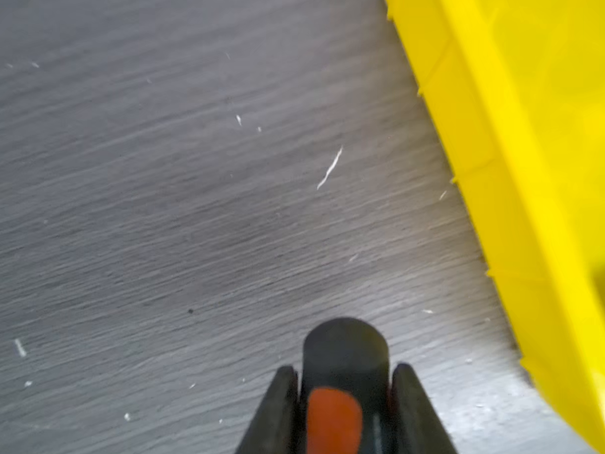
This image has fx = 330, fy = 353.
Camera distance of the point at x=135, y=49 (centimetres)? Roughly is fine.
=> about 19 centimetres
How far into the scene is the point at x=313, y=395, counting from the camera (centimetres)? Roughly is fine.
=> about 7 centimetres
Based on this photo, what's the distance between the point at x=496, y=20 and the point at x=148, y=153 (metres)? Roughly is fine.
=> about 0.20 metres
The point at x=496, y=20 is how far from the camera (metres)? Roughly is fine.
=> about 0.16 metres
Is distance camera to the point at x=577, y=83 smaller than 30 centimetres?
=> yes
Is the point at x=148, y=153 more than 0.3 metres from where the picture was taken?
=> no
